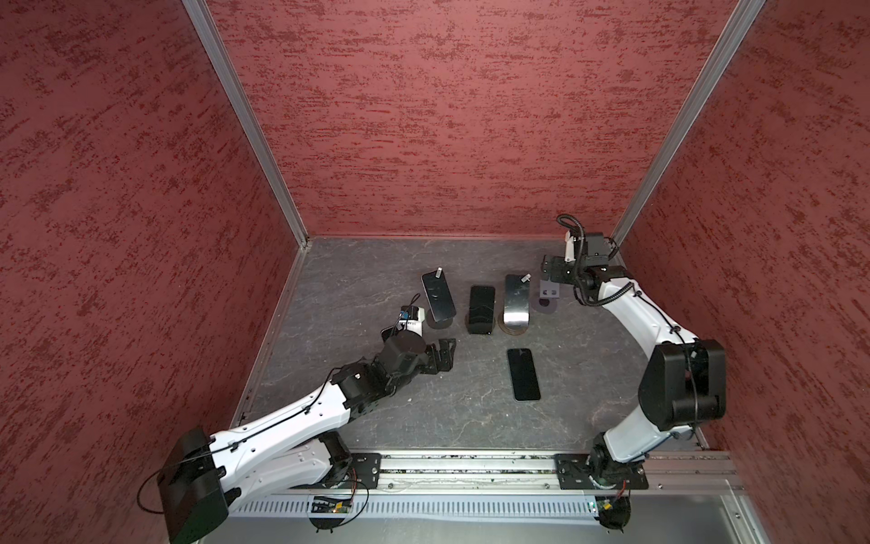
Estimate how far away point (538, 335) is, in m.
0.99
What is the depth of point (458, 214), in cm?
117.7
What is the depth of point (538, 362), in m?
0.94
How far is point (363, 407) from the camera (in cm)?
54.3
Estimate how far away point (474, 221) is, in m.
1.21
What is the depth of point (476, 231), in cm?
124.7
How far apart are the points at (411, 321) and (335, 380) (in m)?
0.19
